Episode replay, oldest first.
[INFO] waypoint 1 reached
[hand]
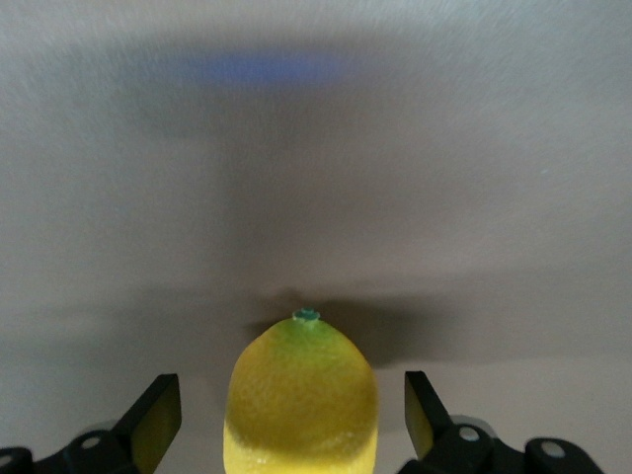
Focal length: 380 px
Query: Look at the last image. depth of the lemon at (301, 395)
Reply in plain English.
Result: The camera is 13 centimetres from the lemon at (301, 395).
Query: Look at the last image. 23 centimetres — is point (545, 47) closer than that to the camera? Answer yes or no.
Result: Yes.
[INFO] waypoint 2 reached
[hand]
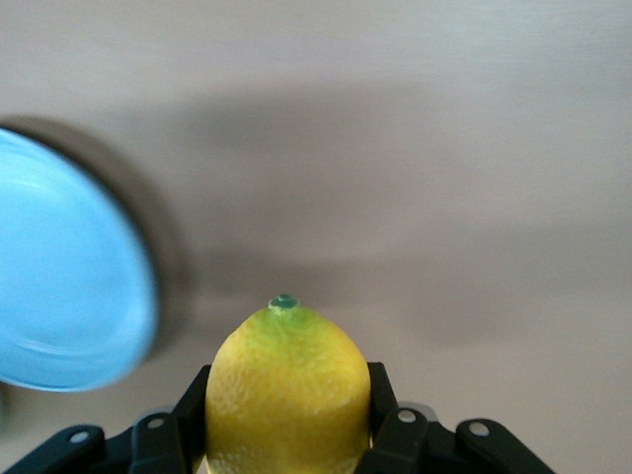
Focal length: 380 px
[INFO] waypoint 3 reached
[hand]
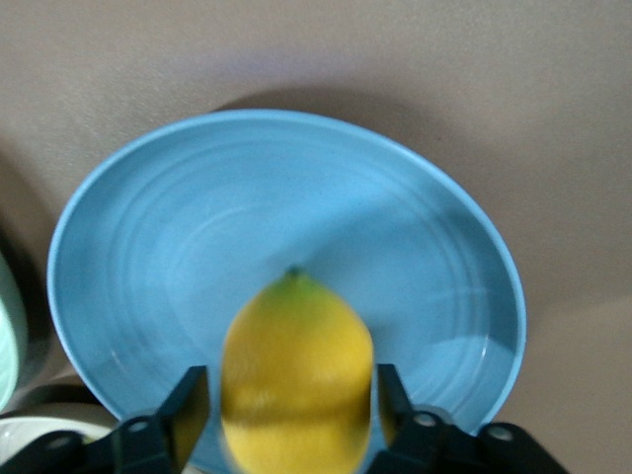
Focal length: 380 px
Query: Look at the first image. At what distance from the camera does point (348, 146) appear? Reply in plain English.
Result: Close to 13 centimetres.
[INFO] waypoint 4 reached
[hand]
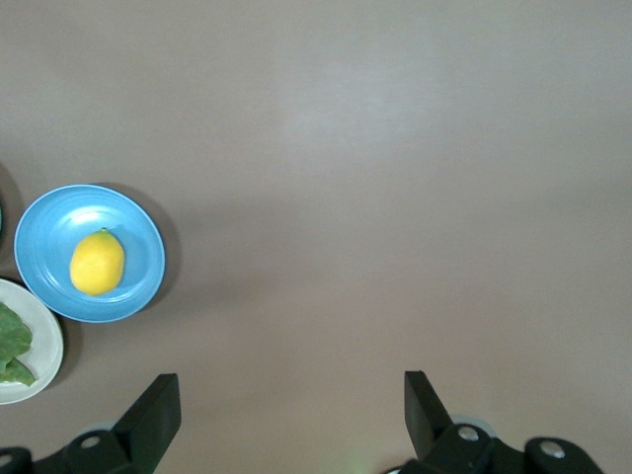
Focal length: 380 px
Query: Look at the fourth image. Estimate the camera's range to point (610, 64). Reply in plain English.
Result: It's 54 centimetres away.
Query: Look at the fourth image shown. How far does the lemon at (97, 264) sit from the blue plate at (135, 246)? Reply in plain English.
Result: Around 7 centimetres, point to point.
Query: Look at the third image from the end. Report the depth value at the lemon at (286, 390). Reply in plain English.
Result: Close to 11 centimetres.
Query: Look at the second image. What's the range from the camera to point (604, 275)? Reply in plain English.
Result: It's 22 centimetres away.
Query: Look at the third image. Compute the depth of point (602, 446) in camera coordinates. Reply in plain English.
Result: Looks like 21 centimetres.
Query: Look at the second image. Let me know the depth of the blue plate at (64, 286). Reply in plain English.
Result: 27 centimetres, roughly.
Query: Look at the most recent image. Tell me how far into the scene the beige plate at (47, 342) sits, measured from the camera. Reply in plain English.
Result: The camera is 56 centimetres from the beige plate at (47, 342).
